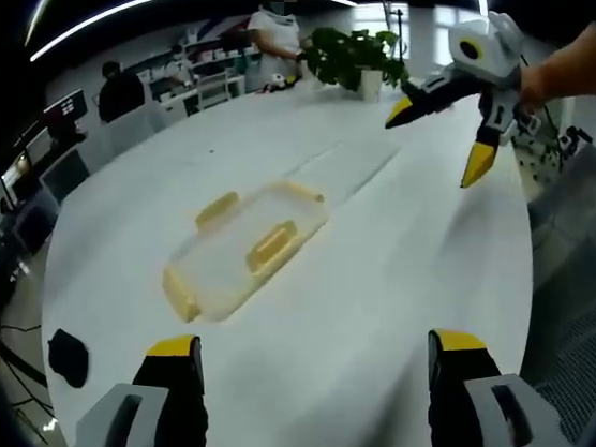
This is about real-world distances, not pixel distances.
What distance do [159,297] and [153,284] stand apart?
2.2cm

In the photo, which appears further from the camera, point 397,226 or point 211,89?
point 211,89

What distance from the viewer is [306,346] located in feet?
0.503

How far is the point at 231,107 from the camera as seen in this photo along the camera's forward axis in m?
0.822

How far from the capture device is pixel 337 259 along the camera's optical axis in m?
0.211

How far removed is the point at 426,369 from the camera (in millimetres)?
122

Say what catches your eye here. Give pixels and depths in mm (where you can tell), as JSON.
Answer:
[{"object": "clear plastic food container", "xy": [248, 254]}, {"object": "white table", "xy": [374, 284], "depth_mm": 185}]

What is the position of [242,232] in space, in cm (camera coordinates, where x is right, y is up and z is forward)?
(-6.3, -0.9, 25.3)

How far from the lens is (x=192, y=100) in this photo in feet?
7.540

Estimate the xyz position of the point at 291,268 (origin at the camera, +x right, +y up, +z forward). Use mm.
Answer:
(-7, -42, 210)

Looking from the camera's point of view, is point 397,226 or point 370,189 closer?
point 397,226

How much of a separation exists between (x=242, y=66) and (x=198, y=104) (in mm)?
1632

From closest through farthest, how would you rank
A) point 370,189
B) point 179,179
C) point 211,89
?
1. point 370,189
2. point 179,179
3. point 211,89

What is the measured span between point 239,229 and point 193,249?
0.059 m

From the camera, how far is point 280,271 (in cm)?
20.8

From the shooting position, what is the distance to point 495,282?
15.7cm

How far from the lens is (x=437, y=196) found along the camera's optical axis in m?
0.263

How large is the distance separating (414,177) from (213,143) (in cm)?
44.2
